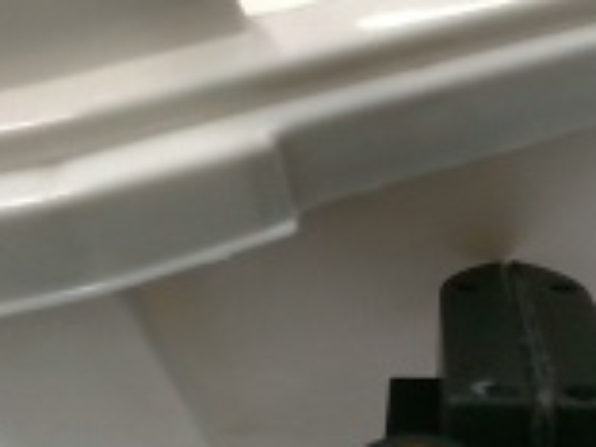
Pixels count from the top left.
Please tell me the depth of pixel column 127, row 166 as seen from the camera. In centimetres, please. 6.5 centimeters
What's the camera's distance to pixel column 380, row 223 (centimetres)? 8.7 centimeters
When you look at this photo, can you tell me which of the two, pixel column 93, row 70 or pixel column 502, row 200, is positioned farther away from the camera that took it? Pixel column 502, row 200
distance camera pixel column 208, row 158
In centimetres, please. 6.5 centimeters
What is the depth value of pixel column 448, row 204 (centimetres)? 8.7 centimeters
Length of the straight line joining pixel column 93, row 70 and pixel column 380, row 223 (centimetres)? 3.4 centimeters
